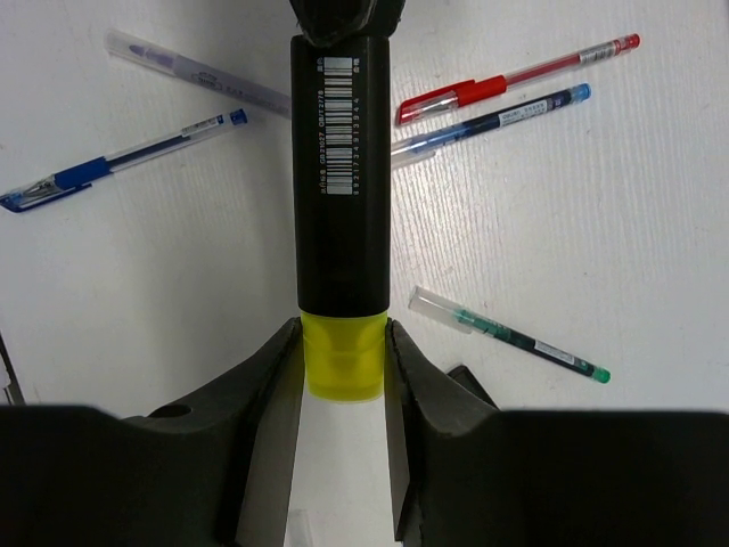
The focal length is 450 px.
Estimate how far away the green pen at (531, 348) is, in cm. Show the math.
Physical size ≈ 14.4 cm
Edges: (411, 296), (607, 382)
Apparent size = √((607 - 411)² + (382 - 296)²) = 214 px
Distance from the camera = focal length × physical size / apparent size = 450 × 14.4 / 214 = 30.3 cm
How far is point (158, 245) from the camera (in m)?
0.268
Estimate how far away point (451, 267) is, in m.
0.281
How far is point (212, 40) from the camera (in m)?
0.251
